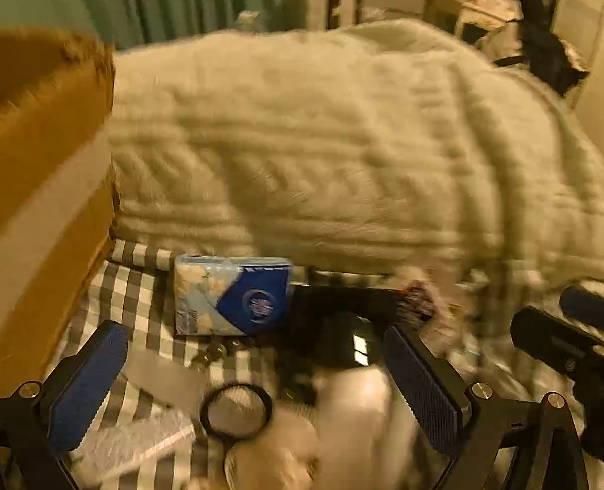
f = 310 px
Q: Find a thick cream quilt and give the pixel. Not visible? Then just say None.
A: 343,152
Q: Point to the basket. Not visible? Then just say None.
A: None
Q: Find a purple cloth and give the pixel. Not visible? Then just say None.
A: None
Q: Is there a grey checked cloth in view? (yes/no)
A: Yes.
